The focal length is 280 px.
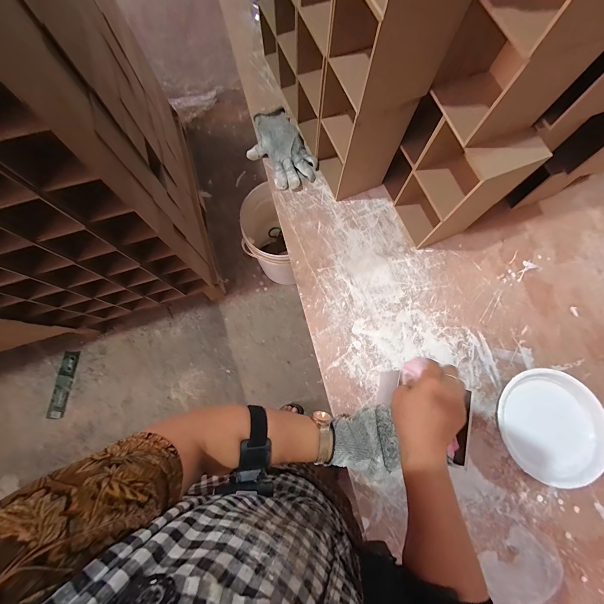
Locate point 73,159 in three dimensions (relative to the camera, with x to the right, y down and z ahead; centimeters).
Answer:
(-39.3, -24.5, 48.6)

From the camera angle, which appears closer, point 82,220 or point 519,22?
point 519,22

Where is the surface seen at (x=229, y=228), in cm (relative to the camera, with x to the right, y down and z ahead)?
(-34.9, -35.3, 136.1)

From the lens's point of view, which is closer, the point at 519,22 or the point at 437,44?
the point at 519,22

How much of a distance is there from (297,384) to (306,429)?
2.816ft

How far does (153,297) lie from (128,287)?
14.7cm

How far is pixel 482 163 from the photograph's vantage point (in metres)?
0.389

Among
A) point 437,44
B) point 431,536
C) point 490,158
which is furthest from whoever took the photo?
point 490,158

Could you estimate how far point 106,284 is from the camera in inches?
35.67

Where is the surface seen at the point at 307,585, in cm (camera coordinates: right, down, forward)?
(0.4, 19.7, 19.7)

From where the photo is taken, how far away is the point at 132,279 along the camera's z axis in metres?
0.927

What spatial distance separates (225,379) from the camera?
47.13 inches

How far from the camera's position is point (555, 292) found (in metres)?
0.567

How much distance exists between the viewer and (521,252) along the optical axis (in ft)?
1.922

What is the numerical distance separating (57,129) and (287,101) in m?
0.465

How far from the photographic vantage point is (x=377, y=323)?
54.9 centimetres

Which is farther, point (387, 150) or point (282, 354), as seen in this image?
point (282, 354)

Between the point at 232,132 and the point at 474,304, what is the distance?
5.068 ft

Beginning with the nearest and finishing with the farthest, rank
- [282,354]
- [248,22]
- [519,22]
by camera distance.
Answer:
[519,22], [248,22], [282,354]

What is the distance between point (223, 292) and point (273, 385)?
46.4cm

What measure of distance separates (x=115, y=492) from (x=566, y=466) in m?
0.616

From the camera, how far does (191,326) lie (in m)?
1.286

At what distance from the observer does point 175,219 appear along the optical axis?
0.959 metres
